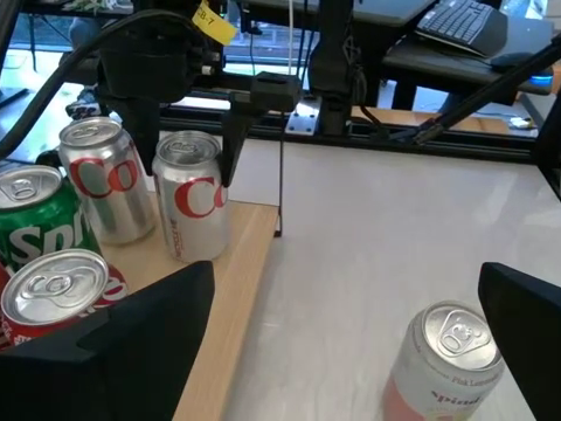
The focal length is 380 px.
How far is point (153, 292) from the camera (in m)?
0.082
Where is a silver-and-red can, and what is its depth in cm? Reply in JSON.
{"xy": [68, 284], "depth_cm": 20.9}
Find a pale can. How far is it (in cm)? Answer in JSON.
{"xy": [448, 368], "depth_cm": 23.7}
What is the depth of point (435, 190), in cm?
57.2
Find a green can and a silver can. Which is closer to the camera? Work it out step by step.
Green can: pixel (34, 221), depth ≈ 26.5 cm
Silver can: pixel (99, 158), depth ≈ 33.2 cm
Depths: 26.5 < 33.2
Closer: green can
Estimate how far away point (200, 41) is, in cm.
24.1
